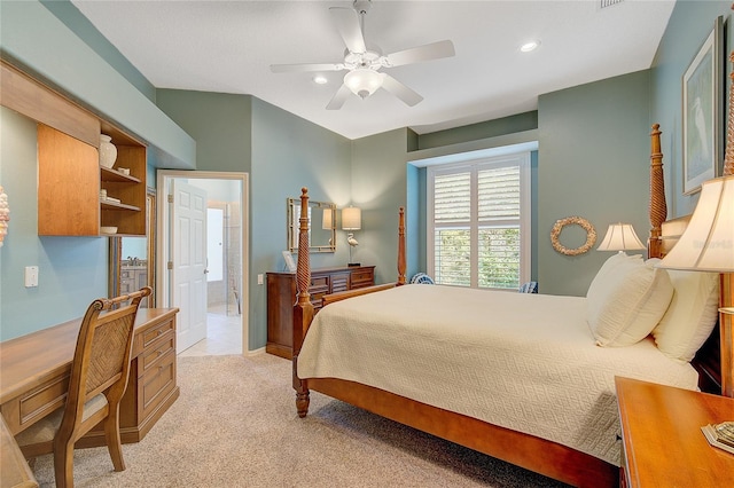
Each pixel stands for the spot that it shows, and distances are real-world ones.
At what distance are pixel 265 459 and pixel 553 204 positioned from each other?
3.63m

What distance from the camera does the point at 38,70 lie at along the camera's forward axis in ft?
5.26

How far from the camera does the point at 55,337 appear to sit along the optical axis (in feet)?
6.03

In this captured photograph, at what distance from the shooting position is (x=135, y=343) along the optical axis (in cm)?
207

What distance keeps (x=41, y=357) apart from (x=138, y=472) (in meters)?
0.82

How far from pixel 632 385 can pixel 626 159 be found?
3071mm

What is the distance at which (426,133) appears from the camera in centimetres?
506

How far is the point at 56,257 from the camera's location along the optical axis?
2131 mm

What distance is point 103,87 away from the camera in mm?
2104

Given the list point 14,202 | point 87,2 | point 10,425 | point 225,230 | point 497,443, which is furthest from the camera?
point 225,230

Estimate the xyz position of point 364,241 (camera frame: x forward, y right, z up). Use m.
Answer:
(5.16, -0.05, 0.05)

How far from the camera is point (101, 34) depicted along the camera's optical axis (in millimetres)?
2584

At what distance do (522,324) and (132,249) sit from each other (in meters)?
3.89

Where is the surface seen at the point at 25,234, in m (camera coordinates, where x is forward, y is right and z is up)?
(1.90, -2.00, 0.06)

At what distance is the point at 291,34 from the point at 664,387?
10.1ft

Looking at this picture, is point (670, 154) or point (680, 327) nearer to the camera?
point (680, 327)

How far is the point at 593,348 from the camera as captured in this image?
138 centimetres

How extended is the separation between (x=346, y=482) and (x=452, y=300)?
1372 mm

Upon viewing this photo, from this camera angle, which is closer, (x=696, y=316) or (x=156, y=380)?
(x=696, y=316)

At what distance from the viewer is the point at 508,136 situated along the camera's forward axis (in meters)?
3.97

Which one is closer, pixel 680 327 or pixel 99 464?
pixel 680 327

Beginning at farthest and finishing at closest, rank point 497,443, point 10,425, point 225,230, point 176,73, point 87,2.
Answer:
point 225,230
point 176,73
point 87,2
point 497,443
point 10,425

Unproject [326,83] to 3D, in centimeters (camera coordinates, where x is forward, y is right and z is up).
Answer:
(339, -43, 169)
